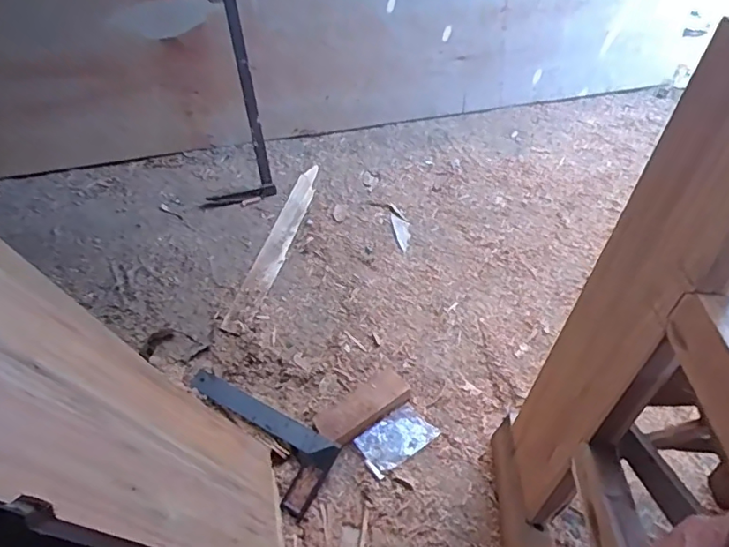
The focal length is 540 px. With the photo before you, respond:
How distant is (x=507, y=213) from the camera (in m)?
1.31

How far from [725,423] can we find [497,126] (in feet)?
4.26

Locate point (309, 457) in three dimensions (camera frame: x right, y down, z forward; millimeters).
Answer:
(-93, 309, 900)

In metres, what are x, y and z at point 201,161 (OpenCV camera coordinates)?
(-0.445, -0.307, 1.463)

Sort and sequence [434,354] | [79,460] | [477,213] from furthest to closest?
[477,213]
[434,354]
[79,460]

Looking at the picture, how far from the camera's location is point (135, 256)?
1.26 meters

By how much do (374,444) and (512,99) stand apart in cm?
117.3

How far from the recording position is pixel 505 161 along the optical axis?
143.3 centimetres

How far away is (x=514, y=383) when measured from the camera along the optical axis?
1010 millimetres

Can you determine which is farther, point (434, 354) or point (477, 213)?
point (477, 213)

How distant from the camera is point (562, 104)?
5.513 ft

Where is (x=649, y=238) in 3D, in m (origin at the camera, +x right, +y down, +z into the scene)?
(0.265, -0.032, 0.499)

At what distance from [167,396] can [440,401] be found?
0.50 metres

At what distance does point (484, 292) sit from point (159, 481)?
2.502 ft

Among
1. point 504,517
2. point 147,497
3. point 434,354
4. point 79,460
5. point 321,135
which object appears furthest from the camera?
point 321,135

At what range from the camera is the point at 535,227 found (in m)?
1.28

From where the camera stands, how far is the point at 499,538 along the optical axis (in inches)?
32.44

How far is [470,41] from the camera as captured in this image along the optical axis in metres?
1.49

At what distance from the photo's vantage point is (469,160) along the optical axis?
4.703 feet

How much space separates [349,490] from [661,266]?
2.012 ft

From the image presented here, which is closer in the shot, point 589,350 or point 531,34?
point 589,350

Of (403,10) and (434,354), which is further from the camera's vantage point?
(403,10)

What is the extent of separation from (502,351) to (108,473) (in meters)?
0.74
